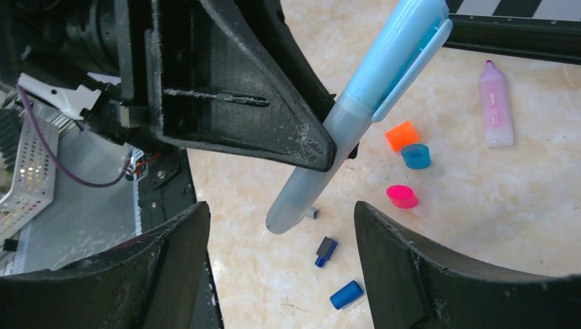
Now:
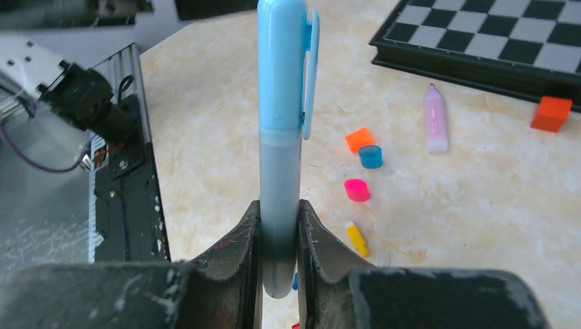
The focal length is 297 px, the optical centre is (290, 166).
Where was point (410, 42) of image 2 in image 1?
[458, 12]
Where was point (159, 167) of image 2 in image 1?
[194, 176]
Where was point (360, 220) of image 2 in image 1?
hidden
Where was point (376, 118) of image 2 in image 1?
[421, 109]
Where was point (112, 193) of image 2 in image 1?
[153, 204]
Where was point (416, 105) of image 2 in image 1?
[469, 89]
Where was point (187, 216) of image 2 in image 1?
[224, 226]
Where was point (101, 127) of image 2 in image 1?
[137, 139]
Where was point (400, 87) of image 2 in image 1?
[448, 68]
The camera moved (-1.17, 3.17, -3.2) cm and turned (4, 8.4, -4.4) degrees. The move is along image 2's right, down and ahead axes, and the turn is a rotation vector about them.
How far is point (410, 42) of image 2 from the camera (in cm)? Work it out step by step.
Same point in image 1: (458, 12)
Lens distortion: small
With the camera's turn undone = (458, 12) rotated by (-4, -8.4, 4.4) degrees = (410, 57)
Shift in y = 57 − 42 = 15 px
Pixels from centre = 57 − 166 = -109 px
Depth = (focal length × move down − pixels from centre × move ahead) ÷ shift = (297 × 3.17 − (-109) × (-3.2)) ÷ 15 = (941.49 − 348.8) ÷ 15 = 592.69 ÷ 15 = 39.5 cm
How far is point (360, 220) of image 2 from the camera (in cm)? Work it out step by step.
Same point in image 1: hidden, so can't triangulate
Depth by eye ≈ 34.2 cm
